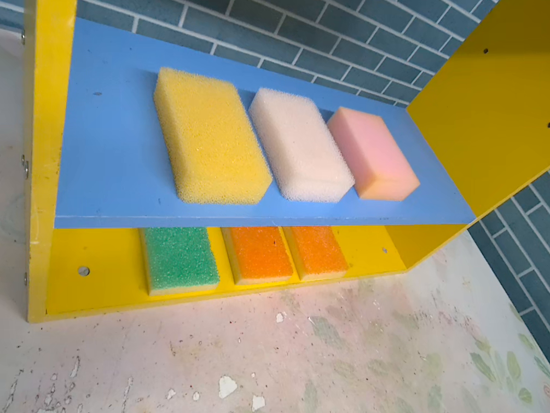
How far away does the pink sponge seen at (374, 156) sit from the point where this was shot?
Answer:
38.4 cm.
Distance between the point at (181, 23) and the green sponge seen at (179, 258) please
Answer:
37.4 cm.
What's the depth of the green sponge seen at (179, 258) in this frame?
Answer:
37.4 cm.
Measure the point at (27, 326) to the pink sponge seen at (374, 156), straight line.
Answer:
34.8 cm.
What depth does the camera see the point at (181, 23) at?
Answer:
58.0 cm.
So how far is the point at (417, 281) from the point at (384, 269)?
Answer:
8.4 cm.
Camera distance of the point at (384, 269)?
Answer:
55.3 cm.
